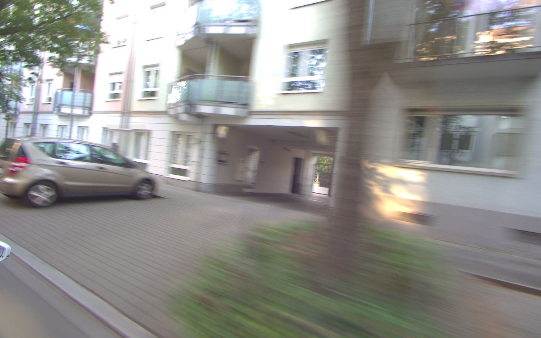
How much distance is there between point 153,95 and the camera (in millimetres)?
15235

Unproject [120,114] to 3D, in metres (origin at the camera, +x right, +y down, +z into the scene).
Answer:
(-7.86, -3.11, 14.49)

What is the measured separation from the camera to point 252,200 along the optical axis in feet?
34.6

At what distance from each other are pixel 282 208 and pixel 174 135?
637 cm

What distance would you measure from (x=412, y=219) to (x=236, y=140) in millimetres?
8112

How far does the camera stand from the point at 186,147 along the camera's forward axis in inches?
477

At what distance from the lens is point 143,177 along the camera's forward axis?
8359 millimetres

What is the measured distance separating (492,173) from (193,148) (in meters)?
9.85

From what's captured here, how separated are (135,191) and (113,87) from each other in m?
10.4

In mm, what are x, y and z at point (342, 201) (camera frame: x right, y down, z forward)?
(552, 184, 2163)

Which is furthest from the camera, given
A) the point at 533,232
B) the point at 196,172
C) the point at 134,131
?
the point at 134,131

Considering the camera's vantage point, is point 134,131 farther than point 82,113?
No

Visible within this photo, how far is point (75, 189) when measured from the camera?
6839mm

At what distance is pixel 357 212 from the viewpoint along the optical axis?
2.10 meters

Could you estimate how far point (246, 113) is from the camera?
10.1m

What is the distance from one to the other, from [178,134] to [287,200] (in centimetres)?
567

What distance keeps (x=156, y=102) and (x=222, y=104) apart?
4.71m

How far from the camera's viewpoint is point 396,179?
7.43 m

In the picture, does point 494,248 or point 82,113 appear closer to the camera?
point 494,248

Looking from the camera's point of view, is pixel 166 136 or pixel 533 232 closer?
pixel 533 232

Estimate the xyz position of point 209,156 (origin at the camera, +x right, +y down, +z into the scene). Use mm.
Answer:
(-2516, -782, 11162)

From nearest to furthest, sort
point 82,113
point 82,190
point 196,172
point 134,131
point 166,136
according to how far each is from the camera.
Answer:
1. point 82,190
2. point 196,172
3. point 166,136
4. point 134,131
5. point 82,113

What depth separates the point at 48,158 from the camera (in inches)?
253
